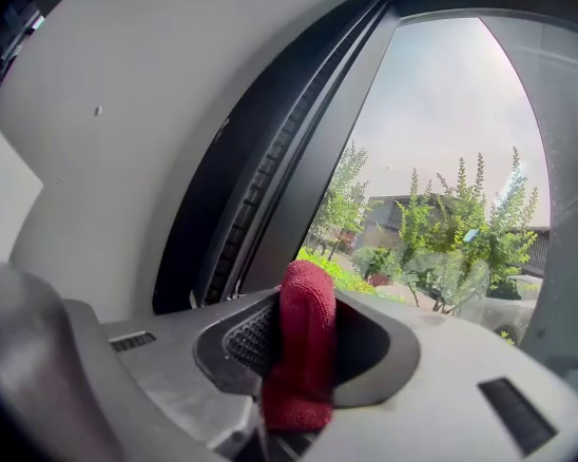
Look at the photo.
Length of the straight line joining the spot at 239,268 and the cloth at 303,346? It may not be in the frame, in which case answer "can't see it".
8.7 centimeters
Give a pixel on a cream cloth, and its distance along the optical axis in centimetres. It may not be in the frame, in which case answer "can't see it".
can't see it
